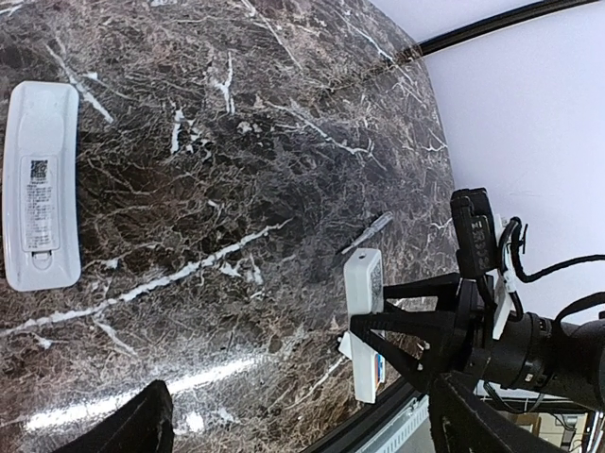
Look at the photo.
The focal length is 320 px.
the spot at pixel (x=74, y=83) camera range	18.0 centimeters
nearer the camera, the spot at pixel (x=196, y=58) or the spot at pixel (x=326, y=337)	the spot at pixel (x=196, y=58)
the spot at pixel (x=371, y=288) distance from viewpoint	22.5 centimeters
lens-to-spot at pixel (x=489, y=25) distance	64.4 centimeters
